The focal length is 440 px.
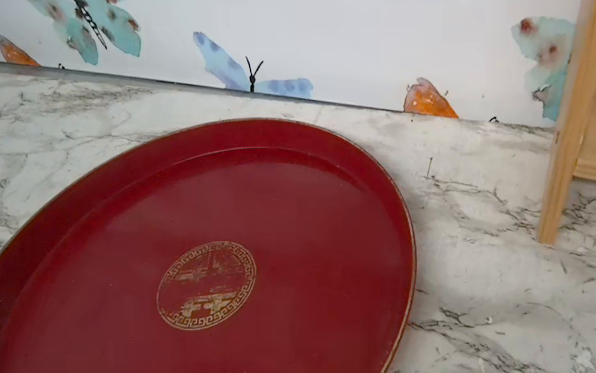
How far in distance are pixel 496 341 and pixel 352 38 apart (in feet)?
0.972

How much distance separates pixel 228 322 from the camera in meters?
0.308

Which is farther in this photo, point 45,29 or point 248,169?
point 45,29

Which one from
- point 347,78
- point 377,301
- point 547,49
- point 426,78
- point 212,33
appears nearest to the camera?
point 377,301

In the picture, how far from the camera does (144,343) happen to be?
0.312m

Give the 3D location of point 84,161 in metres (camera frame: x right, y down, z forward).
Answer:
(-0.198, -0.021, 0.474)

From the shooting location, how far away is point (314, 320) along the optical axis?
0.292 meters

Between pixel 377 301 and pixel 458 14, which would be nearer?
pixel 377 301

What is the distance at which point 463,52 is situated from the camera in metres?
0.390

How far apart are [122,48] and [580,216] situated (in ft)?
1.736

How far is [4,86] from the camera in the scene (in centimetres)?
61.2

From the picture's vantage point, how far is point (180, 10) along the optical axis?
509 mm

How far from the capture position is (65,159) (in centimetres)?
48.2

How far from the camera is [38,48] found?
643 millimetres

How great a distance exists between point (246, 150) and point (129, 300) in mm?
155

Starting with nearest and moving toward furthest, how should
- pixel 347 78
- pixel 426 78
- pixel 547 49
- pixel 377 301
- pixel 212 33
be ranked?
pixel 377 301
pixel 547 49
pixel 426 78
pixel 347 78
pixel 212 33

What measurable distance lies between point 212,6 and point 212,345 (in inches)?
12.98

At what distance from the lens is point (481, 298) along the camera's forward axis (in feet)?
0.907

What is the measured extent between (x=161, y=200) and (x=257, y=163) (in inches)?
3.36

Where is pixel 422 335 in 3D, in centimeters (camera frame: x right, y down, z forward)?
(8.2, 9.0, 27.1)

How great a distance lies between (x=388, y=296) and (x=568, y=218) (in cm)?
15.2

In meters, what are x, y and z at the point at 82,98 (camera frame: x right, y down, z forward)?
(-0.235, -0.091, 0.561)

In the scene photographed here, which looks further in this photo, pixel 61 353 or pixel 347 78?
pixel 347 78
